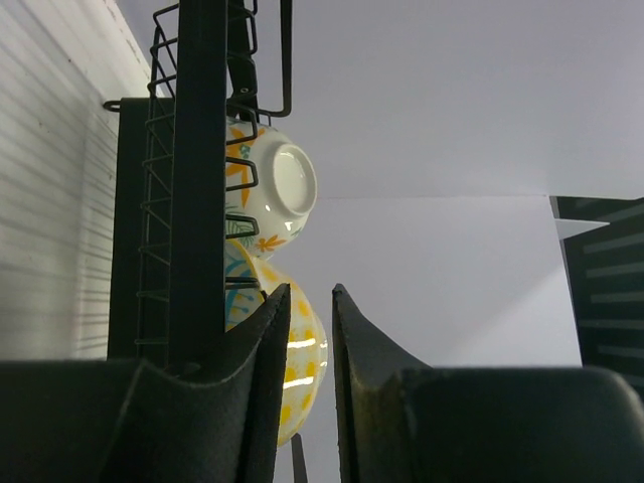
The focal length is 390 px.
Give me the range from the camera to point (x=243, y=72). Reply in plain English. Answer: Maybe 28.4 cm.
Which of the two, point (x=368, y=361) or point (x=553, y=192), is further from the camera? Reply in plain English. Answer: Farther: point (x=553, y=192)
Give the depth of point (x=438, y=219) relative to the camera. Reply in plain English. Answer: About 108.5 cm from the camera.
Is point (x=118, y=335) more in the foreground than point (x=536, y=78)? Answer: Yep.
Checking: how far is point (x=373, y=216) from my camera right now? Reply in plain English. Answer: About 105.7 cm from the camera.
